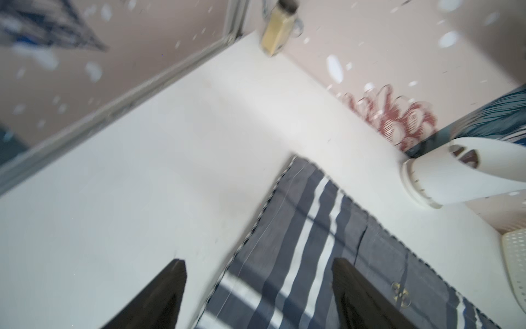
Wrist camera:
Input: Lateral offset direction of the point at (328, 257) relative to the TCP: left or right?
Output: right
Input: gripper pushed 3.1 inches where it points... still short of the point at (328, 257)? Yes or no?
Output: yes
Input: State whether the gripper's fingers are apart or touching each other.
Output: They are apart.
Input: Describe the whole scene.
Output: A dark fabric item with pale stripes lies on a white surface, with two dark gripper fingers at the bottom edge. Along the far side are a small yellowish object, a red and white looped item, and a white cylindrical object on the right. The floor beyond the surface is pinkish with pale spots.
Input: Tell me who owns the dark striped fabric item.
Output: Can't tell from the photo.
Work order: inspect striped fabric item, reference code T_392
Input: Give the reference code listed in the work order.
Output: The reference code is T_392.
